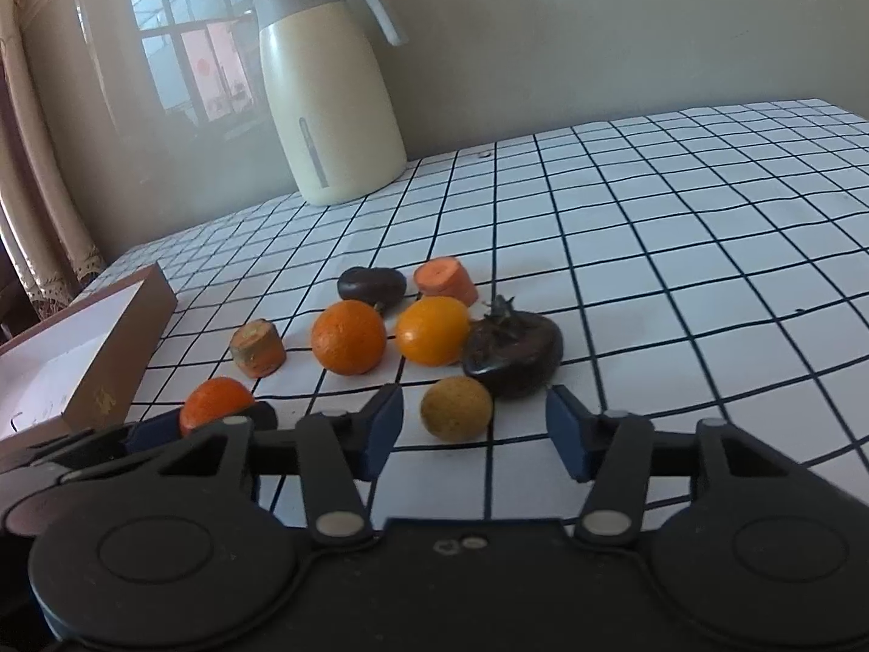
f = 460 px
> How much jaw opening does the small tan fruit at pixel (x=457, y=405) require (centimetres)? Answer in JSON.
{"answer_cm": 2.8}
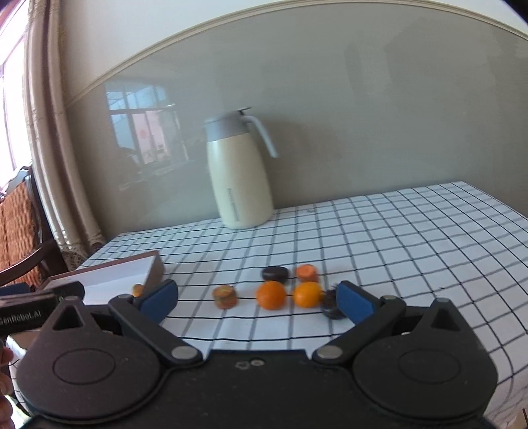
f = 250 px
> How much jaw opening does the orange fruit at pixel (x=270, y=295) require (centimetres)? Answer in JSON.
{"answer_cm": 3.9}
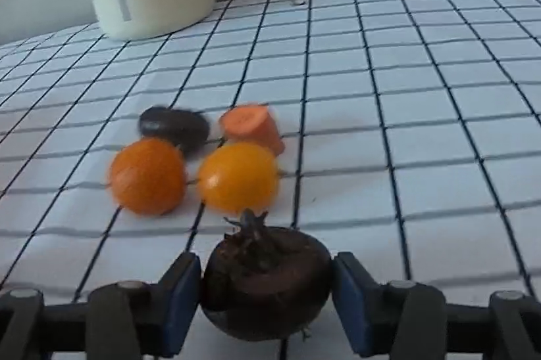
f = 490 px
> How much jaw opening does the dark fruit at pixel (x=266, y=281) require (centimetres)? Answer in JSON.
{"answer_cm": 3.4}
